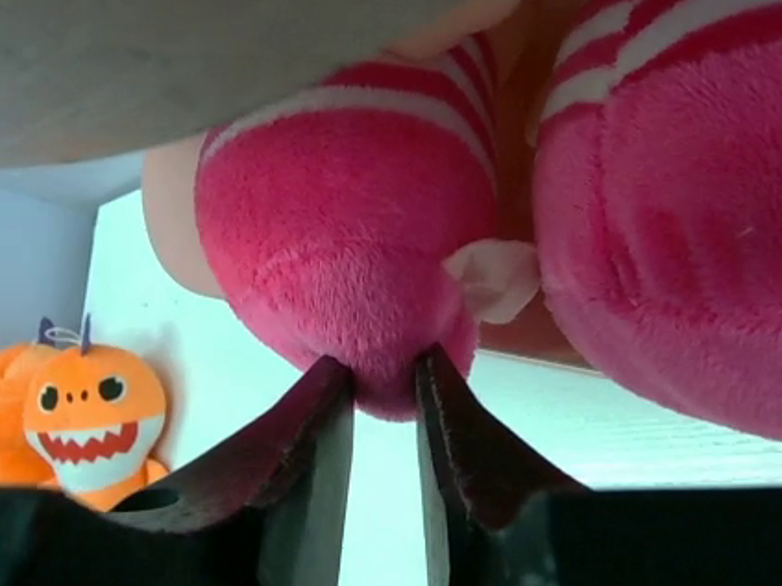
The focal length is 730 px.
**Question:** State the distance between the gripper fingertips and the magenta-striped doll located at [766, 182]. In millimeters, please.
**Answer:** roughly 82 millimeters

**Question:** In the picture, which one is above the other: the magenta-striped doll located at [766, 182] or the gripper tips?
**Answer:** the magenta-striped doll located at [766, 182]

